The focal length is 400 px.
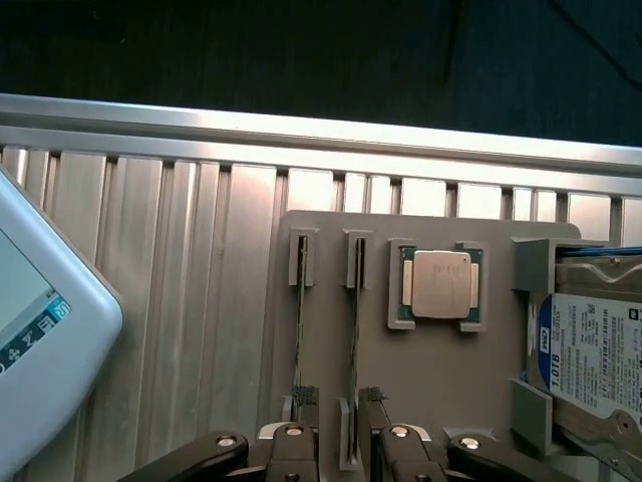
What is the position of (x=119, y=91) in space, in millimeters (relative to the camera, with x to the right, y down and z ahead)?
(-575, -441, 1124)

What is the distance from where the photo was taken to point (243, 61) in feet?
3.752

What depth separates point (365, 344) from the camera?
0.864 feet

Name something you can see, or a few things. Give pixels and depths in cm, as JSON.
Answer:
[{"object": "ram", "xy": [353, 332], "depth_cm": 25.8}]

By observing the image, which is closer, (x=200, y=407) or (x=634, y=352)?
(x=634, y=352)

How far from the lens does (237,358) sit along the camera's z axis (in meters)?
0.271

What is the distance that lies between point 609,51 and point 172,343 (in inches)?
59.34

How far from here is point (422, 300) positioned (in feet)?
0.830

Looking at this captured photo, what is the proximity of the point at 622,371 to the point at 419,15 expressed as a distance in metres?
1.256

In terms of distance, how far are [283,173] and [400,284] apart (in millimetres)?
113

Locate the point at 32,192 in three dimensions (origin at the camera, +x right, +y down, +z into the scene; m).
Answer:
(-0.201, -0.037, 0.274)

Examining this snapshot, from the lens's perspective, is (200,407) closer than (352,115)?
Yes

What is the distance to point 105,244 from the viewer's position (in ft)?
0.901

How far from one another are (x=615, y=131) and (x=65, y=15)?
165.8cm

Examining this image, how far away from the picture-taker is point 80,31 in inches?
44.57

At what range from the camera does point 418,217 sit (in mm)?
271

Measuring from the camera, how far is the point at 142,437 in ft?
0.880

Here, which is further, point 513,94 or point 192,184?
point 513,94
